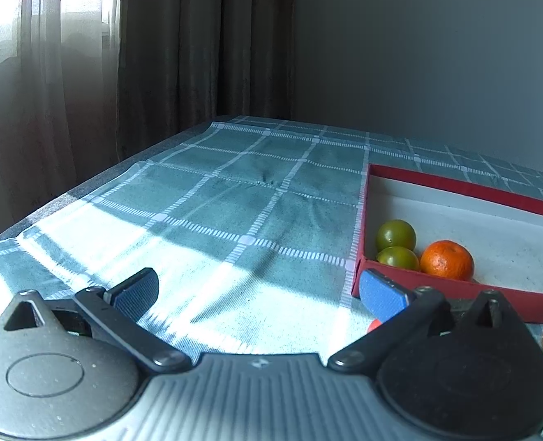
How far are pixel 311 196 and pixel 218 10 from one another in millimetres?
751

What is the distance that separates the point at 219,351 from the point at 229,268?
76 millimetres

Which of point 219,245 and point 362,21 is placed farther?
point 362,21

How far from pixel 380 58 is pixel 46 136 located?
117.9 centimetres

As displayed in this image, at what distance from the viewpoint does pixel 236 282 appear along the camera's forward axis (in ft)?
0.70

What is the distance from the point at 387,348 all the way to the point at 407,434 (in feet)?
0.09

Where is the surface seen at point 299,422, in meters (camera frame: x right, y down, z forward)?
(0.005, 0.036, 0.046)

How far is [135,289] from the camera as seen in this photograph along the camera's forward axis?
11.0cm

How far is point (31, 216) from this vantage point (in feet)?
0.86

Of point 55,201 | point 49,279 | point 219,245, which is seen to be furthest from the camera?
point 55,201

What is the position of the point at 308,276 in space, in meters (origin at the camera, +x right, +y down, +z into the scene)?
(0.028, 0.042, 0.225)

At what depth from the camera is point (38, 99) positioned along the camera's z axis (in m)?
0.49

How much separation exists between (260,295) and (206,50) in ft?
2.60

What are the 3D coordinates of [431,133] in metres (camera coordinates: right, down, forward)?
(0.655, -0.342, 1.088)

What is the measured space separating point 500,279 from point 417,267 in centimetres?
10.9

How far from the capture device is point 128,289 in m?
0.10

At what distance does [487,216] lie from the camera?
0.31 m

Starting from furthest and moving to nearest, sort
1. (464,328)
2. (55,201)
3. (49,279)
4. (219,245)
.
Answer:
1. (55,201)
2. (219,245)
3. (49,279)
4. (464,328)

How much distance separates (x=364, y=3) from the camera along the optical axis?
0.97 m

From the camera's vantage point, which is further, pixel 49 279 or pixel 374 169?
pixel 374 169

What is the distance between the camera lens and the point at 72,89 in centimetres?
56.8

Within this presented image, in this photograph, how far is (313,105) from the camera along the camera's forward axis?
1.28 metres

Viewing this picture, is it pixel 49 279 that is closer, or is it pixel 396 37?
pixel 49 279
